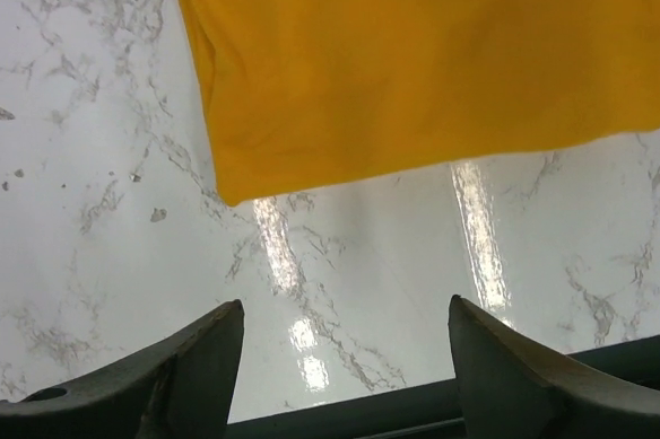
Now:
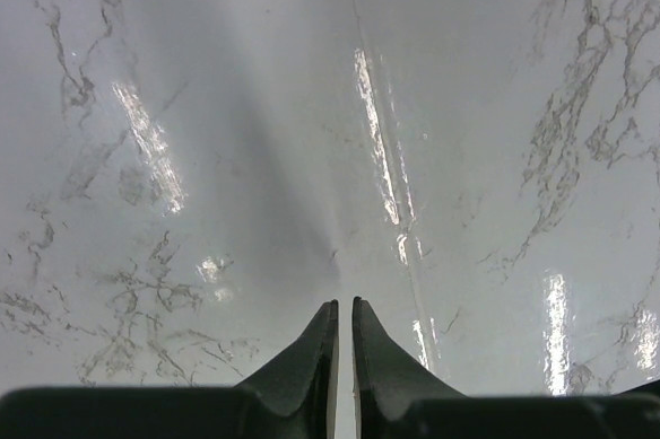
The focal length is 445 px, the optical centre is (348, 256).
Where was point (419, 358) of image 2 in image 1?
[460, 270]
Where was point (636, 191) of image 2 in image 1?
[622, 147]
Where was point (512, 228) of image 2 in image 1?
[524, 169]
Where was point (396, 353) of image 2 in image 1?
on the gripper
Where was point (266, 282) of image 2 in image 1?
[354, 195]
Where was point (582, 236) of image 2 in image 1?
[582, 180]
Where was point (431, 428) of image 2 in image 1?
on the gripper
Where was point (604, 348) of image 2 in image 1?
[621, 285]
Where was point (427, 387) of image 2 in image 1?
on the gripper
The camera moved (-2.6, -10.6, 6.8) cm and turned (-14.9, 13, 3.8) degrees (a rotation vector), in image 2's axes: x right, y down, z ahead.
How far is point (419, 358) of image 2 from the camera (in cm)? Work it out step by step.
Same point in image 1: (460, 270)
Lens distortion: small
With the camera's turn undone = (460, 270) rotated by (14.9, -13, -3.8) degrees = (355, 149)
Disparity in y = 149 − 358 = -209 px
Pixels from centre = 149 − 256 = -107 px
Depth = (focal length × move down − pixels from centre × move ahead) / disparity = (445 × (-10.6) − (-107) × 6.8) / (-209) = (-4717 − (-727.6)) / (-209) = -3989.4 / (-209) = 19.1 cm
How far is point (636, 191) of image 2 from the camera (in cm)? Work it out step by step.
Same point in image 1: (622, 147)
Lens distortion: small
With the camera's turn undone = (622, 147) rotated by (14.9, -13, -3.8) degrees = (506, 17)
Disparity in y = 17 − 191 = -174 px
Pixels from centre = 17 − 256 = -239 px
Depth = (focal length × move down − pixels from centre × move ahead) / disparity = (445 × (-10.6) − (-239) × 6.8) / (-174) = (-4717 − (-1625.2)) / (-174) = -3091.8 / (-174) = 17.8 cm
